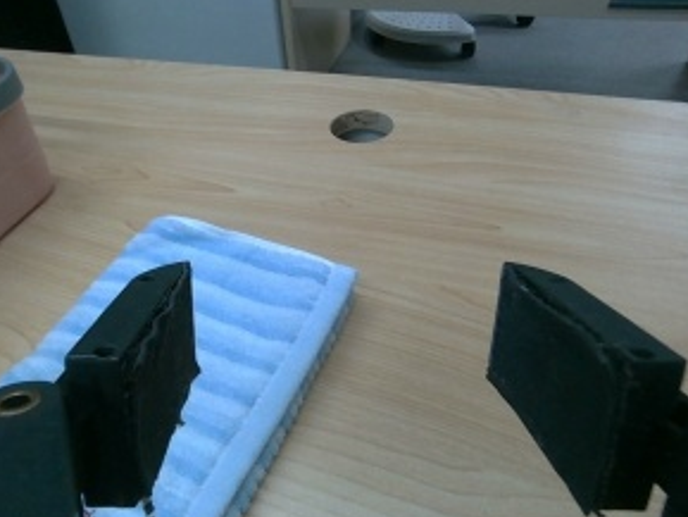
> Give the depth of the towel at column 236, row 325 relative to the camera. (in m)
Somewhere near 0.247 m.
> What's the distance to point column 543, row 232 from the camera position, in m?
Around 0.312 m.
> Compute the depth of point column 239, row 79 in camera coordinates. (in m)
It's about 0.481 m away.
